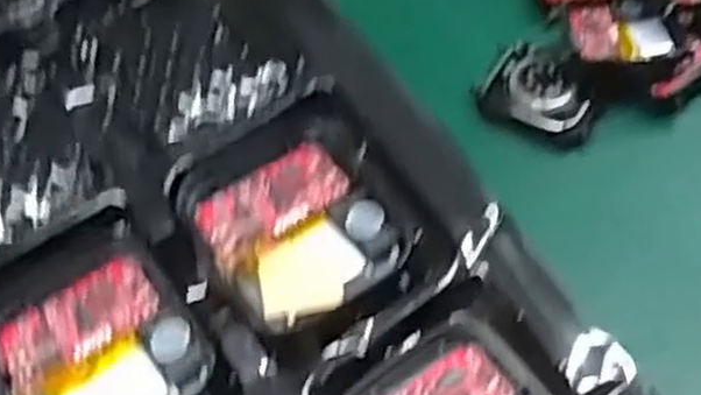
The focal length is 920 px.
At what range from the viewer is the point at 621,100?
1.077ft

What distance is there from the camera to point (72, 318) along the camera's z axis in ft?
0.614

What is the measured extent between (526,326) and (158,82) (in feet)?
0.347

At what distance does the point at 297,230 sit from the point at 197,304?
0.025 metres

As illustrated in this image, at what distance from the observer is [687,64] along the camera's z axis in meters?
0.326

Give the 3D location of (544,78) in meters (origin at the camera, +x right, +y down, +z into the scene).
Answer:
(0.071, -0.043, 0.329)

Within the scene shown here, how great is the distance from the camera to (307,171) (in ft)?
0.644

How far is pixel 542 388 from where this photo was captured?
16.7 centimetres

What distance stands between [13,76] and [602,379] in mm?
151

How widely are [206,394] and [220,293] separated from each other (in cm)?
2.0

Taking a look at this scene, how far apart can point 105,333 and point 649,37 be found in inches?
8.94

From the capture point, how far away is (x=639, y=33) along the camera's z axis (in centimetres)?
32.7

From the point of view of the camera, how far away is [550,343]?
0.557ft

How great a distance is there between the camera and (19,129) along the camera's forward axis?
215mm

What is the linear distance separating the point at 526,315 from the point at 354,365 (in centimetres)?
3.4

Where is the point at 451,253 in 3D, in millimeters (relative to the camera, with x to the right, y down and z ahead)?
(20, 11, 182)

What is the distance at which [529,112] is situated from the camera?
0.328 meters

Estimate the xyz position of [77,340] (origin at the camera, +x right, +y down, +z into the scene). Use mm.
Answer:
(-53, 28, 185)
